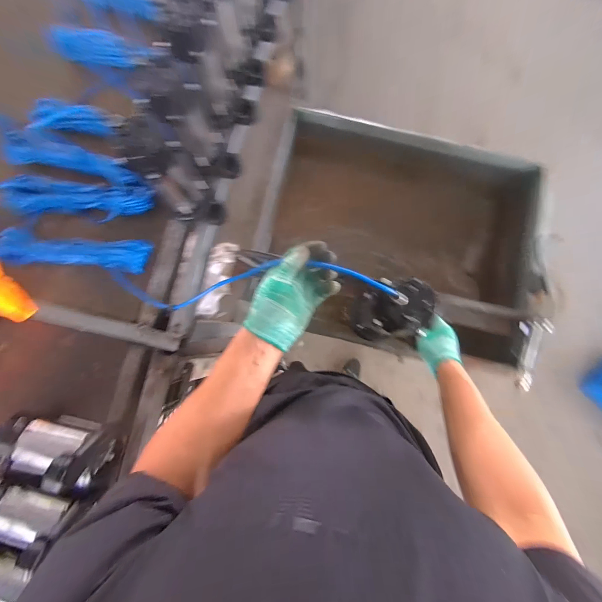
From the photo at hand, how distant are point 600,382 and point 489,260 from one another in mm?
1101

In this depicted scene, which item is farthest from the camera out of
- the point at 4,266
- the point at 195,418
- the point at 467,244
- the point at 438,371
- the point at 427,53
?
the point at 427,53

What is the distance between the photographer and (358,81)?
4.804 ft

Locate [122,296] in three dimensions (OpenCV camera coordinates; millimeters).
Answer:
(-440, -10, 655)

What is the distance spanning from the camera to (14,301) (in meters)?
0.637

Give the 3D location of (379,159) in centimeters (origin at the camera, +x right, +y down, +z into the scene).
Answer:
(21.6, -39.1, 73.7)

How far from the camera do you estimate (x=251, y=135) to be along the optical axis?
683 mm

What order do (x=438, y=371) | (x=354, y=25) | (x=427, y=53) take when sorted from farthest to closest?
(x=354, y=25)
(x=427, y=53)
(x=438, y=371)

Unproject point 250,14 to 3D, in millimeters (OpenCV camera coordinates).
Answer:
(-123, -692, 643)

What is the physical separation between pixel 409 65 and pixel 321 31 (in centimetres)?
53.3

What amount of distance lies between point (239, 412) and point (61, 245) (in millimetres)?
606

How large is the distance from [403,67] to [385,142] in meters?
1.060

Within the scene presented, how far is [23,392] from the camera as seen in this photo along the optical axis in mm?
618

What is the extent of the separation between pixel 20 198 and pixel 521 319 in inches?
47.38

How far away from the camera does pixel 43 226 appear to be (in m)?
0.678

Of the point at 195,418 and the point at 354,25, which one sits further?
the point at 354,25

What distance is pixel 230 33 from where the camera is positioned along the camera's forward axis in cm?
61.7

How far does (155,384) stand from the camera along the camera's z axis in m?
0.630

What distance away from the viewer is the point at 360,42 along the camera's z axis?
1.409 m

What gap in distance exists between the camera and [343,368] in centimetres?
133.4

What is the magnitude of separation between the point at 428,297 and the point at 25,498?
34.99 inches

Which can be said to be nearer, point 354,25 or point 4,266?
point 4,266

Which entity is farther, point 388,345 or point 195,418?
point 388,345
